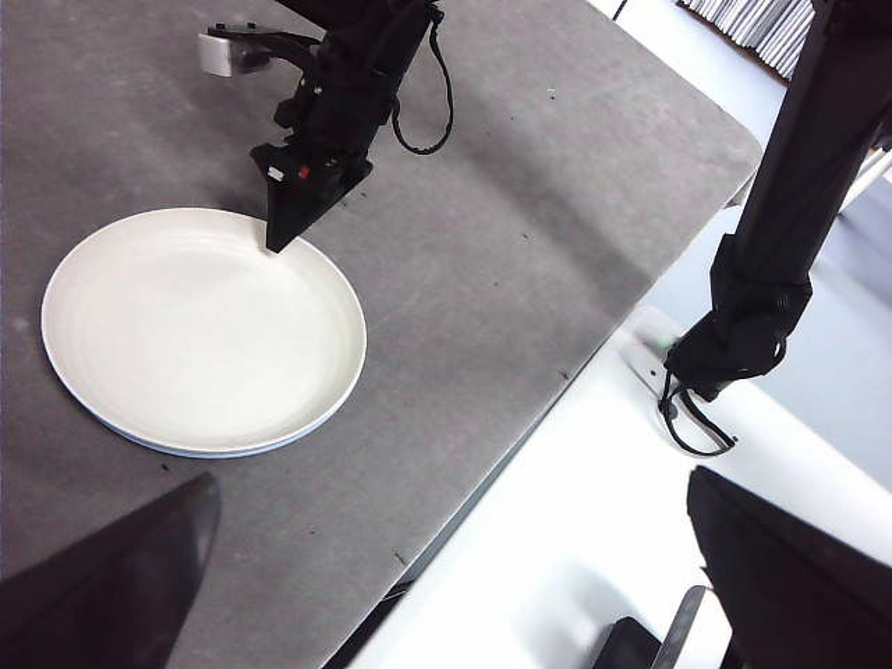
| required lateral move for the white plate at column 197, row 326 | Left. |
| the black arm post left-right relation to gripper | Right. |
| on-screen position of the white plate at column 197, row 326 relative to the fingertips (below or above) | Above. |
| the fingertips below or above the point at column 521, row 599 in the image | Above. |
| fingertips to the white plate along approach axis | 32.5 centimetres. |
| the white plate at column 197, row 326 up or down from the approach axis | Down. |
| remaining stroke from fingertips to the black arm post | 37.3 centimetres. |
